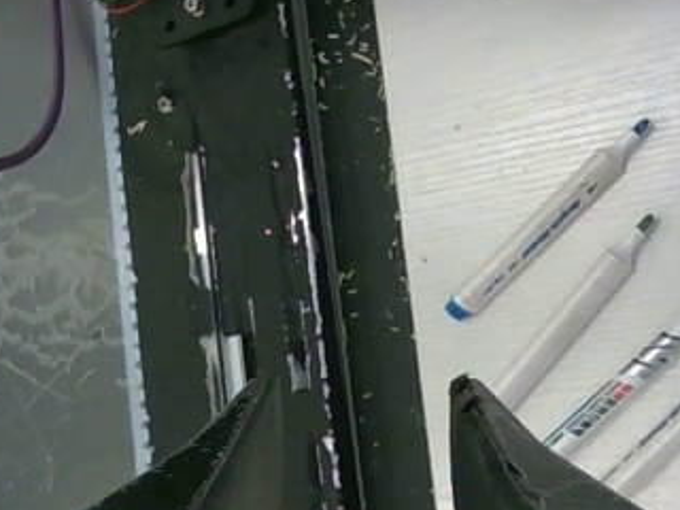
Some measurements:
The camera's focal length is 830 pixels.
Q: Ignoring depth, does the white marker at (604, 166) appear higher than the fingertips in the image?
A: yes
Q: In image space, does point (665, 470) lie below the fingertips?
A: yes
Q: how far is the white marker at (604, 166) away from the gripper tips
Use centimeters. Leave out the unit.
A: 21.0
